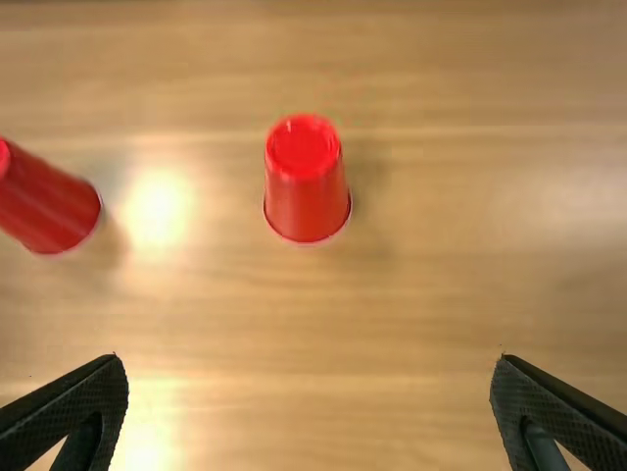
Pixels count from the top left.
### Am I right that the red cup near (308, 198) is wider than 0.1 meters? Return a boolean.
False

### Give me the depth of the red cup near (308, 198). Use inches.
12.8 inches.

